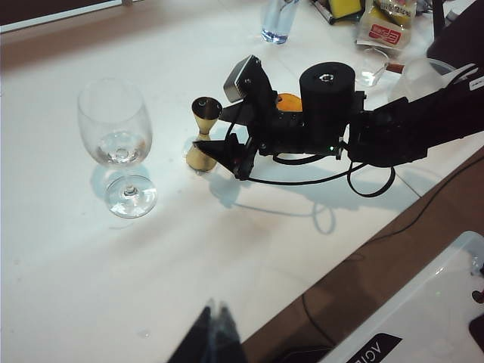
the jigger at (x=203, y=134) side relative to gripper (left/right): left
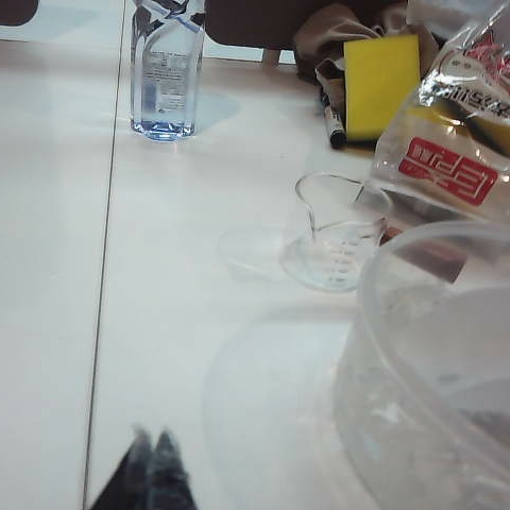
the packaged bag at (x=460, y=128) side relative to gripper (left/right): right
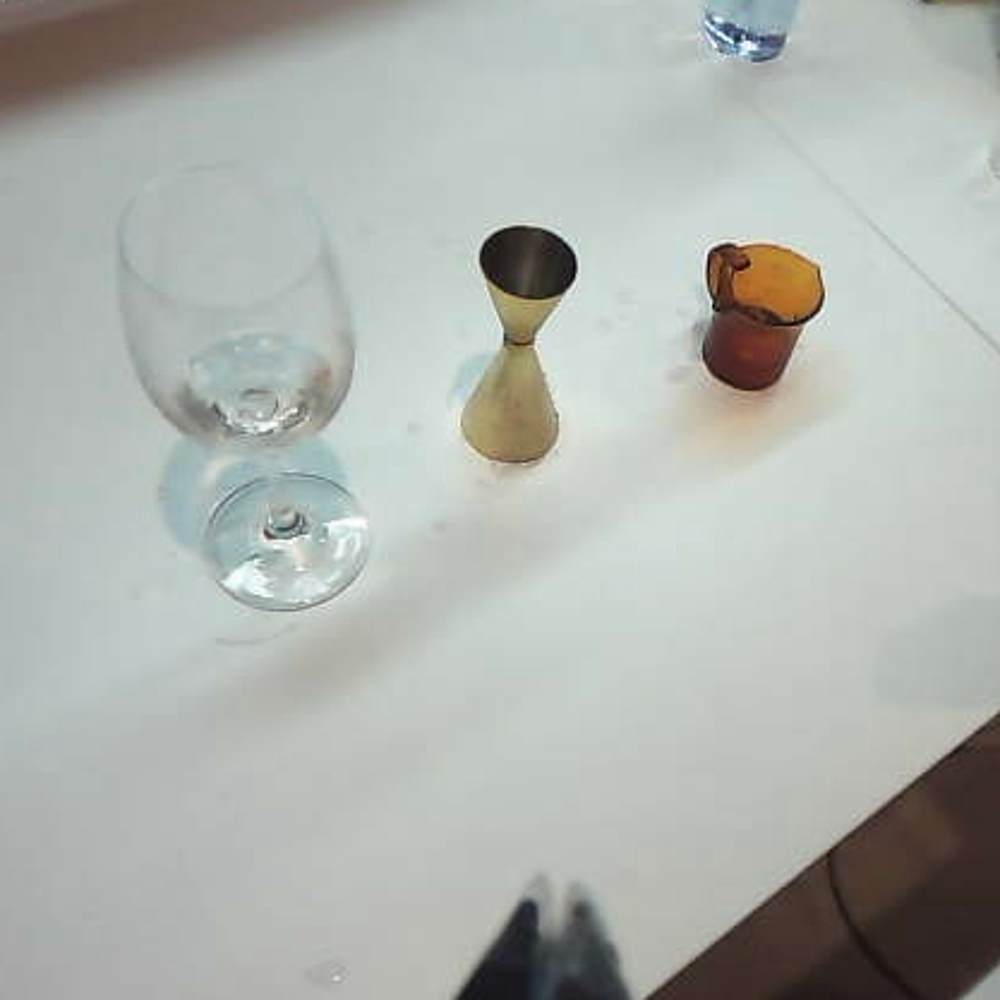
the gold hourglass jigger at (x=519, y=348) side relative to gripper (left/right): left
